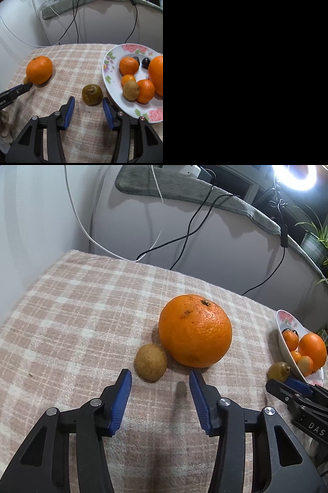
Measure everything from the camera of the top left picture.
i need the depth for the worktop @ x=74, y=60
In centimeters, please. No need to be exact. 20 cm
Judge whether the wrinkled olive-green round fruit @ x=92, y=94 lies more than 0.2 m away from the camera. no
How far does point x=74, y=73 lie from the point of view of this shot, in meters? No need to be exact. 0.17 m
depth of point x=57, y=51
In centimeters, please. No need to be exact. 25 cm
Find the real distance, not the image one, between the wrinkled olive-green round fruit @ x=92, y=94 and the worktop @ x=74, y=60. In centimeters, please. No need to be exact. 12 cm
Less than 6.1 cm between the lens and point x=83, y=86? no
